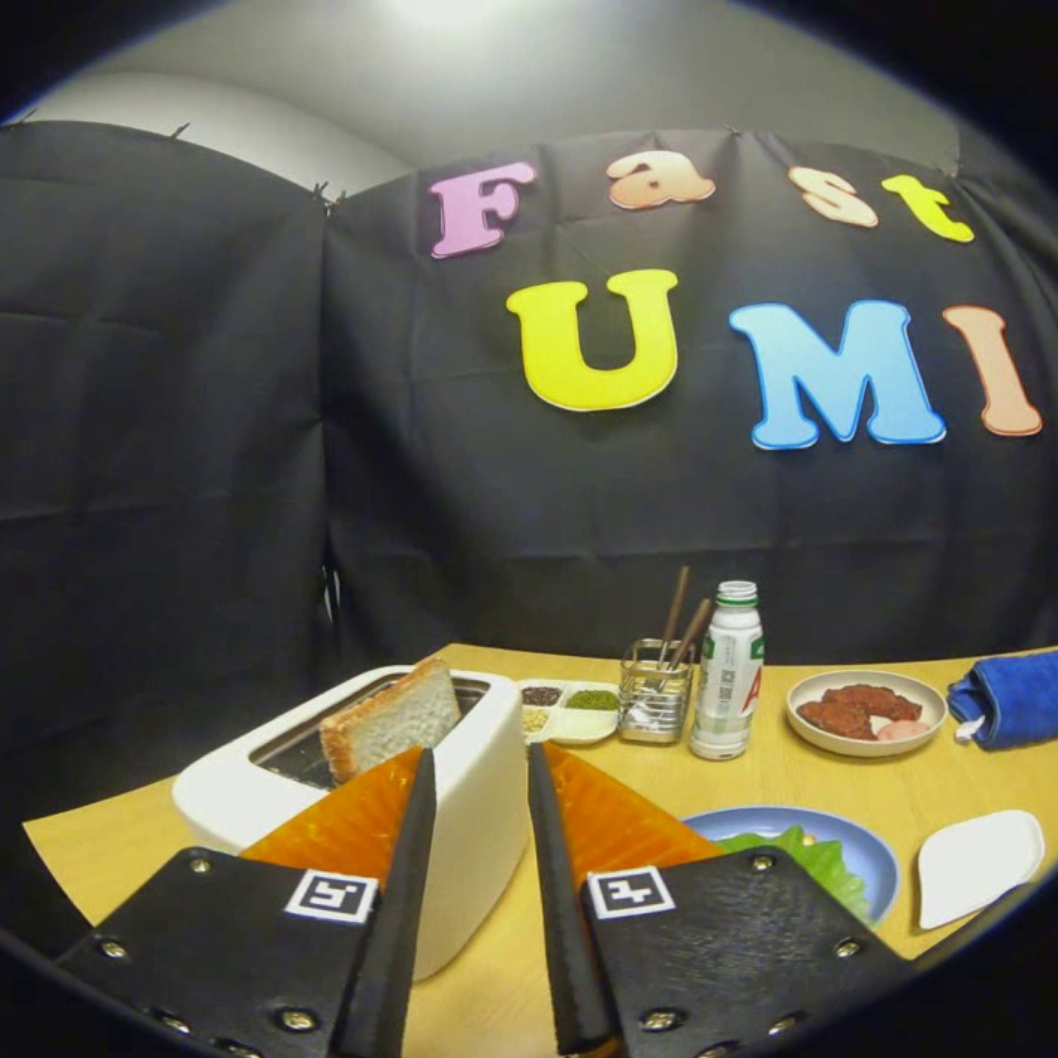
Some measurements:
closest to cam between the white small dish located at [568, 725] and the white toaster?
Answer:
the white toaster
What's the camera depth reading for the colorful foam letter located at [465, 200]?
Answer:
32.4 inches
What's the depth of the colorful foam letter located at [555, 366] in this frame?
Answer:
31.2 inches
